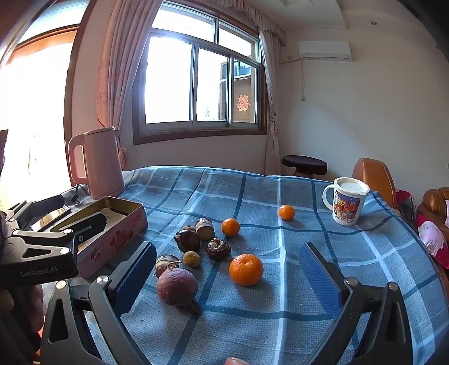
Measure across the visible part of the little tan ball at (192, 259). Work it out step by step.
Physical size ~ 2.8 cm
Edge pixels: (183, 255), (200, 263)
Size in the image = sqrt((200 - 183)**2 + (263 - 255)**2) = 19 px
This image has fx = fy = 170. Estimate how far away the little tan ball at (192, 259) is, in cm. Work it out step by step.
Distance = focal length * physical size / size in the image = 170 * 2.8 / 19 = 25.1 cm
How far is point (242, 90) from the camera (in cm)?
194.9
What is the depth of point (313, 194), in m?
0.438
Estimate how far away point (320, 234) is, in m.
0.315
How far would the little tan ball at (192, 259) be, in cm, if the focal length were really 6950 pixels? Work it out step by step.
Distance = focal length * physical size / size in the image = 6950 * 2.8 / 19 = 1024.2 cm
